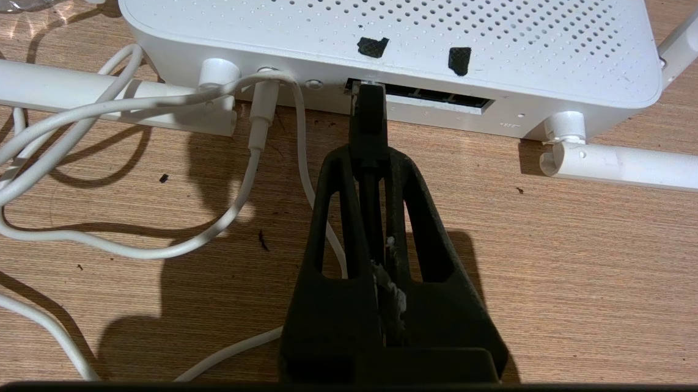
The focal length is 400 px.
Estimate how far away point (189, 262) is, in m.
0.136
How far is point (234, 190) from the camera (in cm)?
14.7
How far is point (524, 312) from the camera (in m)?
0.144
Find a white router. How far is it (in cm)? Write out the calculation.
Position in the image: (500, 38)
Edges: (123, 14), (678, 73)
Size in pixels = sqrt((678 - 123)**2 + (73 - 14)**2) = 558 px
True size ~ 21.3 cm
Distance = focal length * true size / size in pixels = 400 * 21.3 / 558 = 15.3 cm
